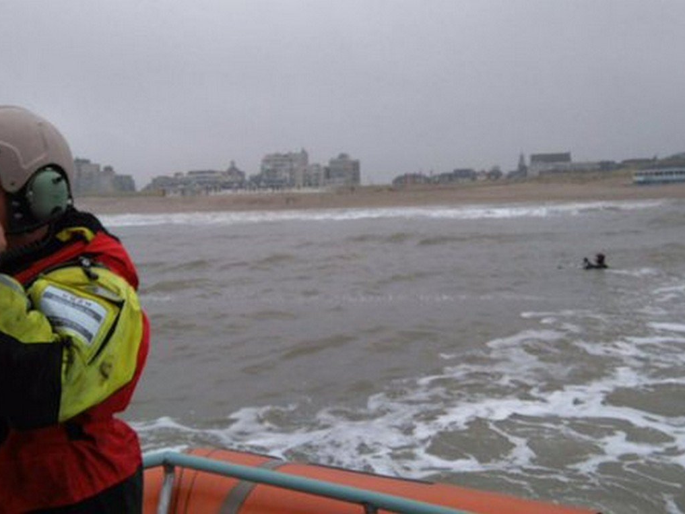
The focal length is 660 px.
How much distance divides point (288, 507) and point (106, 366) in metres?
1.39

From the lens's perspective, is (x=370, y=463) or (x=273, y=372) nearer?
(x=370, y=463)

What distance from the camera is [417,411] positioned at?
641 centimetres

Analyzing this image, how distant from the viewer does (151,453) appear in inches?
101

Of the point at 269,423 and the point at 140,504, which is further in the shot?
the point at 269,423

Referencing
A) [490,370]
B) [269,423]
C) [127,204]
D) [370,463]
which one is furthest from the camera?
[127,204]

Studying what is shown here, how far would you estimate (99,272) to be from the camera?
1383 mm

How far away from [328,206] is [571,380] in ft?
176

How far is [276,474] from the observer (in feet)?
7.40

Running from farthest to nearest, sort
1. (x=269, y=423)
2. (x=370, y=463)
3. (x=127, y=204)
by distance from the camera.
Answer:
(x=127, y=204) → (x=269, y=423) → (x=370, y=463)

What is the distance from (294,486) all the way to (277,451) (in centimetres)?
356

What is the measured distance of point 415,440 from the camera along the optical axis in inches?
225

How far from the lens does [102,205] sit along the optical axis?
70313mm

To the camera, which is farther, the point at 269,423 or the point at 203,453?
the point at 269,423

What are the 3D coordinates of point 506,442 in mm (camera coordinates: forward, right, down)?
(5537, 1376, 1563)

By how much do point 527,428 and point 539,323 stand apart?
462 centimetres

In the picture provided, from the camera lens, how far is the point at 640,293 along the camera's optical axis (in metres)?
12.9

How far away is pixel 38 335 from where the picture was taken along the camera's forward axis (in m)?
1.21

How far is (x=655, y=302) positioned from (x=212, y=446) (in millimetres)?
9139

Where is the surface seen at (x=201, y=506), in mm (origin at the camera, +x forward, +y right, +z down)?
(2622, -563, 997)

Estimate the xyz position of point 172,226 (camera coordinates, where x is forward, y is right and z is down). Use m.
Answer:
(42.18, -10.97, -1.99)

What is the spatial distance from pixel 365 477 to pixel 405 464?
2.64 m

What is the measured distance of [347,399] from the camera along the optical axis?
682 centimetres
